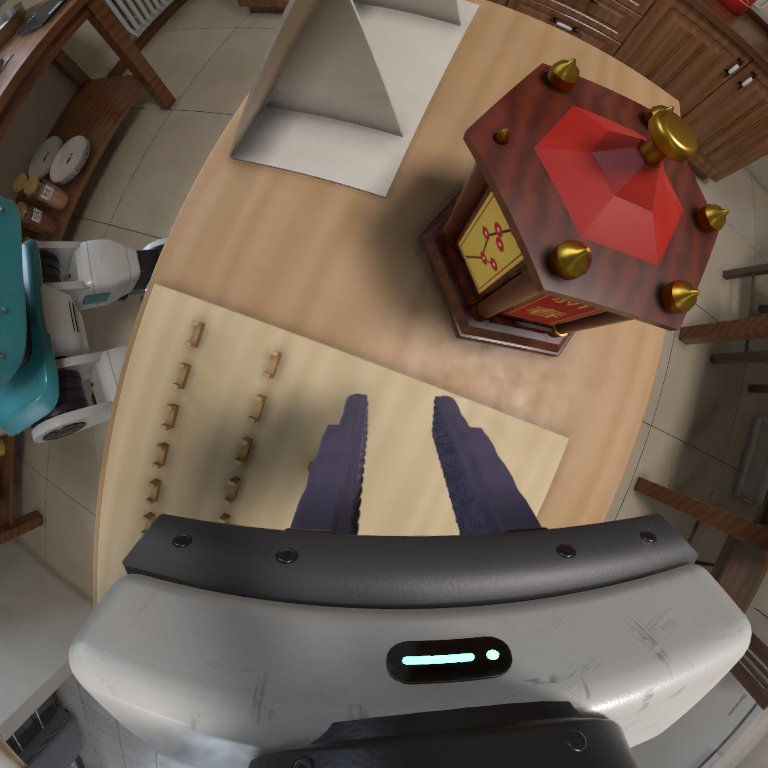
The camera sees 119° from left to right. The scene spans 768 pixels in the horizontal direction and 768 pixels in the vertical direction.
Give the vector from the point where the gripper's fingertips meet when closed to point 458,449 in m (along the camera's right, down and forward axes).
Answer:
(0.020, 0.008, -0.067)

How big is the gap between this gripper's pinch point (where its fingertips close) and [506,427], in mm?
186

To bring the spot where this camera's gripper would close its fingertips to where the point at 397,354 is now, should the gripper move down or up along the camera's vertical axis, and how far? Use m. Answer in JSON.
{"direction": "up", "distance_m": 0.046}

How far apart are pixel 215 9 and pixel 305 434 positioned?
7.915 feet

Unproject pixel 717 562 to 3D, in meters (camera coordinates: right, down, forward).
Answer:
(1.220, 0.653, 0.847)

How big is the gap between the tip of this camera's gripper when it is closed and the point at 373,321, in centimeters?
17.1

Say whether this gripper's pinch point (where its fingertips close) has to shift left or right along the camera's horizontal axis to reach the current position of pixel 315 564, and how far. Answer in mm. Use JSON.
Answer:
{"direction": "left", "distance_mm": 23}

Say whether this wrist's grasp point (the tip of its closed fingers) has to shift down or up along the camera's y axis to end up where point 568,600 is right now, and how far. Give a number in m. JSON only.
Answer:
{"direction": "down", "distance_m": 0.022}

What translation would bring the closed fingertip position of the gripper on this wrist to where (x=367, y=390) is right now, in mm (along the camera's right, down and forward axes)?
(-25, -11, 142)

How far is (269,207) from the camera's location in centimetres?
35.3

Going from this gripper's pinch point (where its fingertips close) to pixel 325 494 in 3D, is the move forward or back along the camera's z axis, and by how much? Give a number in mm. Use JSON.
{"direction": "back", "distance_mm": 100}

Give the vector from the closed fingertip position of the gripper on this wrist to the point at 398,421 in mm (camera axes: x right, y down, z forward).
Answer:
(5, 18, 144)

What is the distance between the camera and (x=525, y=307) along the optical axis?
27.0cm

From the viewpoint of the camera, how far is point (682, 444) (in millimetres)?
1226

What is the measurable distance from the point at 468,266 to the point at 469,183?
9.6cm

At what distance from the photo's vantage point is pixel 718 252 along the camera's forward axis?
1.207 metres

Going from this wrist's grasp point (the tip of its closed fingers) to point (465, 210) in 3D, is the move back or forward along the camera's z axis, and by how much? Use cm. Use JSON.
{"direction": "forward", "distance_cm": 4.5}

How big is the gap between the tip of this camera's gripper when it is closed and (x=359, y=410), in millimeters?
36

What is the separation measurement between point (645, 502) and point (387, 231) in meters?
1.545

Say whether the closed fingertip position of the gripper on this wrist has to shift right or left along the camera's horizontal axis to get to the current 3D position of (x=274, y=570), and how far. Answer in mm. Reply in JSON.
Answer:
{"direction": "left", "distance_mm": 30}
